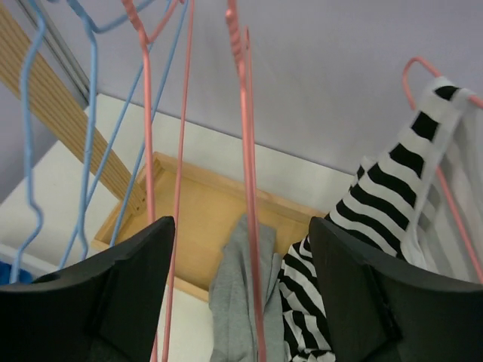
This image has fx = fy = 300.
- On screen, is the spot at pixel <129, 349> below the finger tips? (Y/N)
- Y.
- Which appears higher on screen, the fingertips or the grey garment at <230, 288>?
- The fingertips are higher in the shot.
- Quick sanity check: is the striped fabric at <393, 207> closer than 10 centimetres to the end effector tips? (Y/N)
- N
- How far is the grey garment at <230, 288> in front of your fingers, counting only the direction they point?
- 4.2 inches along the approach axis.
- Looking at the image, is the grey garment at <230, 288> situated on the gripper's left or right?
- Left for the grey garment at <230, 288>.
